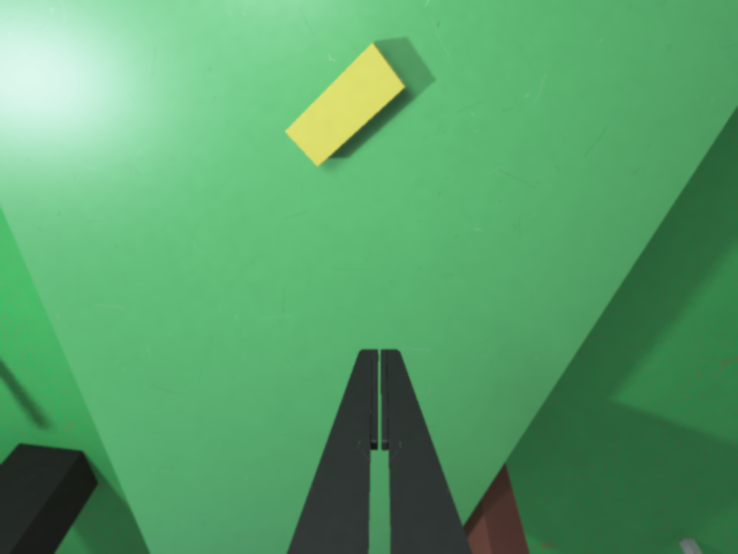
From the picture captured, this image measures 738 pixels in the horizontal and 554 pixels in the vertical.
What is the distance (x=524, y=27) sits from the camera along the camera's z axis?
0.971ft

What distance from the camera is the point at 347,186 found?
0.375 m

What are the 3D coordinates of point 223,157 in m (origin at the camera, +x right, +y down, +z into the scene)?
(-0.141, -0.116, 0.363)

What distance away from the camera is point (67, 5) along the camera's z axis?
0.982 ft

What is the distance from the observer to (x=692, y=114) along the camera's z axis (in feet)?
1.070

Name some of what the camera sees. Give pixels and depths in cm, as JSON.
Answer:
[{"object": "block", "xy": [346, 105], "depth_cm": 30.9}]

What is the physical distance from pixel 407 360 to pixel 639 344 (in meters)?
1.216

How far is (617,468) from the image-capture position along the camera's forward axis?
5.741 ft

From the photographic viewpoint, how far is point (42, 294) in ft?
1.539

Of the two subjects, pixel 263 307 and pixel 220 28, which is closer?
pixel 220 28

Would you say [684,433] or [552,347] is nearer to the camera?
[552,347]

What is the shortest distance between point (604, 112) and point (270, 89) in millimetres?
293

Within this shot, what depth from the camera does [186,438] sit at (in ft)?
2.075

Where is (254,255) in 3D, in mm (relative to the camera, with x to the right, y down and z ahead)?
(-130, -24, 424)

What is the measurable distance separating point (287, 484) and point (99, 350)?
40.7cm

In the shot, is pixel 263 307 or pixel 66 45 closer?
pixel 66 45

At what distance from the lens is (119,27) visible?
30.6 centimetres

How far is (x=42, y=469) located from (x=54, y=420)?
0.257 m
